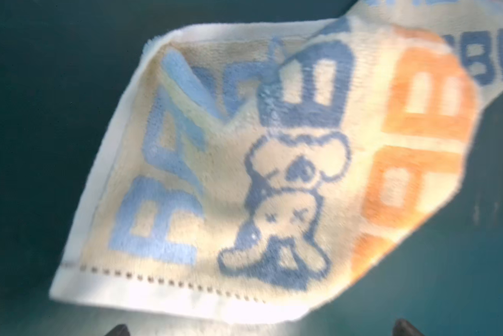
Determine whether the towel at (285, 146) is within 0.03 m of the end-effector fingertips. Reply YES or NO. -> NO
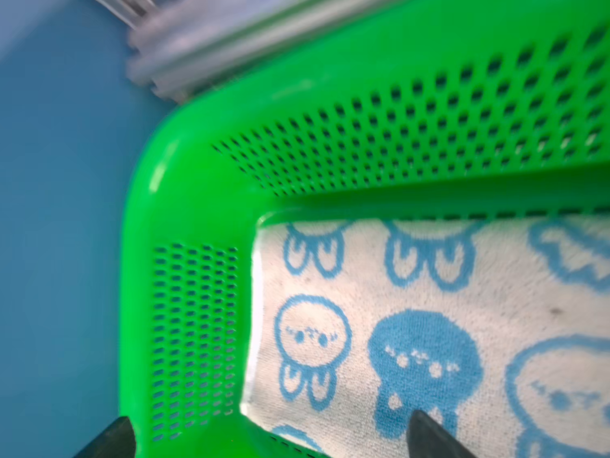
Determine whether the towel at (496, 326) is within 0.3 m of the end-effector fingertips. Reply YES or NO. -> YES
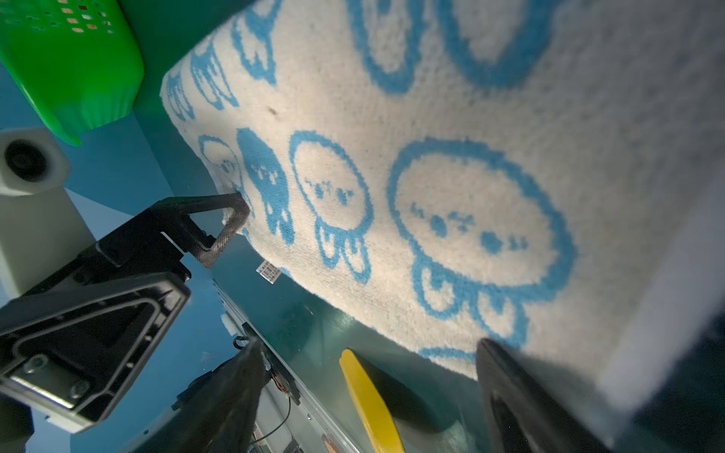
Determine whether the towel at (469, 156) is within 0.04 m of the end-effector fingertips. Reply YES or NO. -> NO
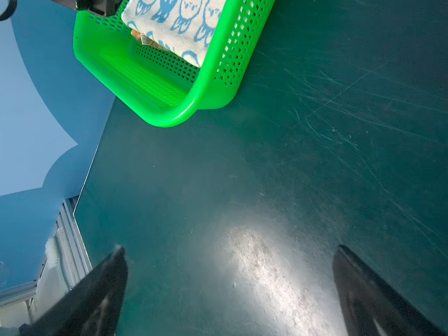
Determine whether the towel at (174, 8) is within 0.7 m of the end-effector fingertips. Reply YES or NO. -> YES
